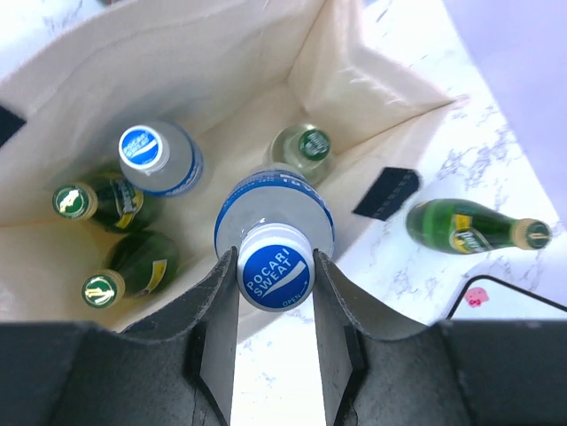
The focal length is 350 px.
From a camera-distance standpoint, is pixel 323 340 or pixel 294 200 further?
pixel 294 200

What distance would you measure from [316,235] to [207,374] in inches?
3.84

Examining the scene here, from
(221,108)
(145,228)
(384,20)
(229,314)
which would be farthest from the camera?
(384,20)

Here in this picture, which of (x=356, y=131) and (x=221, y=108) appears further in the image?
(x=221, y=108)

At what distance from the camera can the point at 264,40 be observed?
272 millimetres

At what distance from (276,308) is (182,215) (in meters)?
0.33

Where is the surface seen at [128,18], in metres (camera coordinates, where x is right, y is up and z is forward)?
(-0.086, 0.110, 0.193)

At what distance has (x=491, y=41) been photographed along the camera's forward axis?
0.45 meters

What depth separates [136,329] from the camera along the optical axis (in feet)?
0.24

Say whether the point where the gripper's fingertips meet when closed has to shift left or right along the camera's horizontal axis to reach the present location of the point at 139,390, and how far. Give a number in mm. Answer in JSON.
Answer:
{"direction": "left", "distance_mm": 18}

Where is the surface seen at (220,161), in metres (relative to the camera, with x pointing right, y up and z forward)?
(-0.079, 0.066, 0.441)

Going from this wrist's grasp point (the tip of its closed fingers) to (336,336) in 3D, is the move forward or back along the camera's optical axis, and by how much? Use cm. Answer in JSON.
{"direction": "back", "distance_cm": 6.5}

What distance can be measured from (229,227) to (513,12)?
0.46 m

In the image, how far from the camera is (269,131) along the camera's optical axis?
447 millimetres

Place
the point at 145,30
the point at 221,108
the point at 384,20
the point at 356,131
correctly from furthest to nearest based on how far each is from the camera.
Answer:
the point at 384,20
the point at 221,108
the point at 356,131
the point at 145,30

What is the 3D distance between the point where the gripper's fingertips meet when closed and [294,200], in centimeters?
3.2

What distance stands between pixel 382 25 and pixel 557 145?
284 mm

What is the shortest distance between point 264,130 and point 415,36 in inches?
9.92

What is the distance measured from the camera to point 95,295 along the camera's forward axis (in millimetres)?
252

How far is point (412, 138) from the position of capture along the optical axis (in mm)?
223

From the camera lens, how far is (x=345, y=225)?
0.23m

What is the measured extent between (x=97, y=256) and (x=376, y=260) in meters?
0.34

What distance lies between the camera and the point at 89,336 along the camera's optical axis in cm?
3.7

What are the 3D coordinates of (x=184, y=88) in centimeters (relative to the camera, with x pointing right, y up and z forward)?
(-8.2, 10.6, 29.2)

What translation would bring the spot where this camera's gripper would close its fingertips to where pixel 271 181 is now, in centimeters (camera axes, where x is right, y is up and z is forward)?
(-0.3, 3.6, 1.6)

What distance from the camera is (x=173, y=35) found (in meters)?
0.22

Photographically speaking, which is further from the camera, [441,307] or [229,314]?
[441,307]
